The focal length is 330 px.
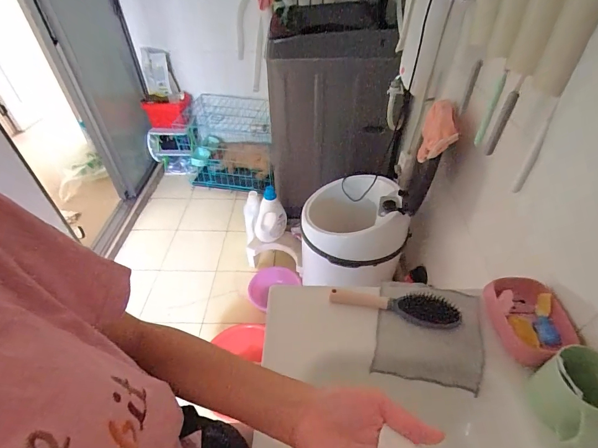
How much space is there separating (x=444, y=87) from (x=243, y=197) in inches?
49.55

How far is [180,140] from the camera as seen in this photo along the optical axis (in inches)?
80.01

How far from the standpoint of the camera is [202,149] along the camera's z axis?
2147mm

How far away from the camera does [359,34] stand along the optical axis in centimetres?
121.5

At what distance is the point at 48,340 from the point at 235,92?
7.074ft

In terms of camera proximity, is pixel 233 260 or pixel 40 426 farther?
pixel 233 260

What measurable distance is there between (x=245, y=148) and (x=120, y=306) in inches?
73.19

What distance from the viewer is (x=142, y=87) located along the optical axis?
191.9cm

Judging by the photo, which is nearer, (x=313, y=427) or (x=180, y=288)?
(x=313, y=427)

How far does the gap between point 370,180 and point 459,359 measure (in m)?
0.792

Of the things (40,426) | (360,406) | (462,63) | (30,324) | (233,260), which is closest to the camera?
(40,426)

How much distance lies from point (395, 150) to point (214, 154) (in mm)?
1162

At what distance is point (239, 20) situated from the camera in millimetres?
1523

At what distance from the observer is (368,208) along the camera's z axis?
127.3cm

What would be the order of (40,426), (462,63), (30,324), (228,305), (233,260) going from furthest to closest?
(233,260) > (228,305) > (462,63) > (30,324) > (40,426)

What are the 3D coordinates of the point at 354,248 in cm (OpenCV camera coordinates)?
(18.1, 8.1, 107.7)

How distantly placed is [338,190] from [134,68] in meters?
1.386

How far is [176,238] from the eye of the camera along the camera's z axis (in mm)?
1921

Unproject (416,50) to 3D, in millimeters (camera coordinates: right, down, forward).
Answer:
(298, -441, 832)

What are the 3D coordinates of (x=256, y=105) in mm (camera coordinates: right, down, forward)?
(-258, -712, 1976)

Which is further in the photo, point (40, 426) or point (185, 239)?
point (185, 239)

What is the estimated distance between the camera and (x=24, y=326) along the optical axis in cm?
20.5

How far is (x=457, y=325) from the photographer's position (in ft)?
1.880
